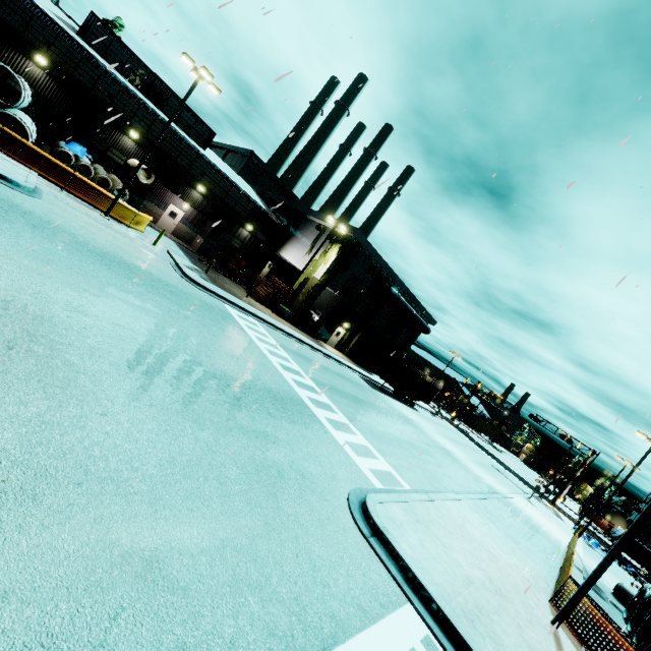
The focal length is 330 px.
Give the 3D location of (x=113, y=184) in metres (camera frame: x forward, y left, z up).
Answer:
(22.08, 14.39, 9.56)

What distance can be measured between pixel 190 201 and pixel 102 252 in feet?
61.6

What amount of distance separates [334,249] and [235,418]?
79.2 ft

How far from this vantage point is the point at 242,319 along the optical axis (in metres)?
19.7

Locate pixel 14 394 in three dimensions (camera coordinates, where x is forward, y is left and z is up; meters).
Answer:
(4.74, 4.53, -1.00)

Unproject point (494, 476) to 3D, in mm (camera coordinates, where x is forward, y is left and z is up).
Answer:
(32531, -16926, -15097)

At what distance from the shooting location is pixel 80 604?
3154mm

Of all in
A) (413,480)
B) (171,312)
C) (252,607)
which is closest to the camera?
(252,607)

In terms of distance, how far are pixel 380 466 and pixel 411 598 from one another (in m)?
6.10

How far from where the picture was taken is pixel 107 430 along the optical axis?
5270mm

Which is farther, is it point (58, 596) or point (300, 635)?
point (300, 635)

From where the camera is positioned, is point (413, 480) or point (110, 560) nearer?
point (110, 560)

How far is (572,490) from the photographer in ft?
131

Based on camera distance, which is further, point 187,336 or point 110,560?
point 187,336

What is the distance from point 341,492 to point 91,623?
6.31 meters

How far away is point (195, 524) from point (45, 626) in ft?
6.67

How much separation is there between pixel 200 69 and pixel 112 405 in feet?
64.3

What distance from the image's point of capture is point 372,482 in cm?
1060

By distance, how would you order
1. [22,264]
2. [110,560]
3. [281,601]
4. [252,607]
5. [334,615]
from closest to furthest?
[110,560]
[252,607]
[281,601]
[334,615]
[22,264]

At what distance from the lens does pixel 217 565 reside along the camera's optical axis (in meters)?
4.46

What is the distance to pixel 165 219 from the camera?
3109cm

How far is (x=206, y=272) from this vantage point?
946 inches

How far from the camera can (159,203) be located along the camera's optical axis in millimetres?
30203
